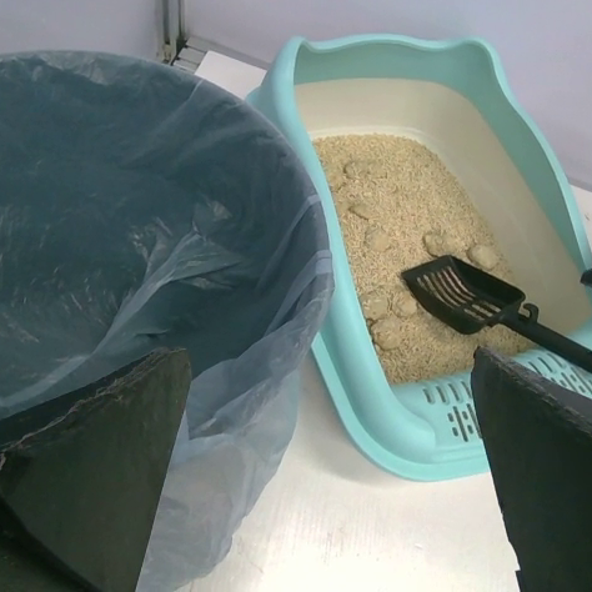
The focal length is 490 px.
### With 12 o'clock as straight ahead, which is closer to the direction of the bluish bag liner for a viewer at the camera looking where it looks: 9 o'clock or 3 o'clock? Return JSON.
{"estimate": "9 o'clock"}

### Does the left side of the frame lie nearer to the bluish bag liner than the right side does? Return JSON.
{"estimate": "yes"}

